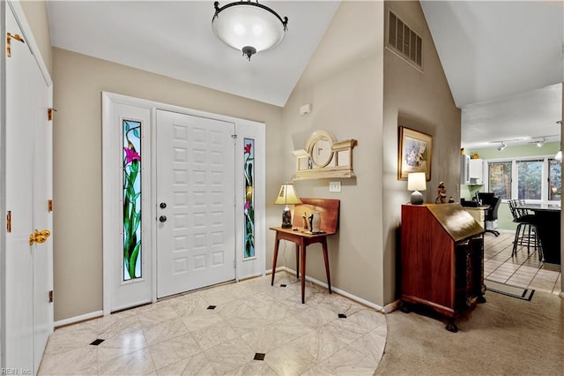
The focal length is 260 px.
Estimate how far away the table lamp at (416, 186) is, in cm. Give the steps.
Edges: (416, 172), (416, 204)
Real size ≈ 35.0 cm
Size in the image = 204 - 172 = 32 px
Distance = focal length * real size / size in the image = 260 * 35.0 / 32 = 284.4 cm
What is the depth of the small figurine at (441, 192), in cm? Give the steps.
Edges: (441, 181), (441, 203)
Real size ≈ 25.7 cm
Size in the image = 203 - 181 = 22 px
Distance = focal length * real size / size in the image = 260 * 25.7 / 22 = 303.7 cm
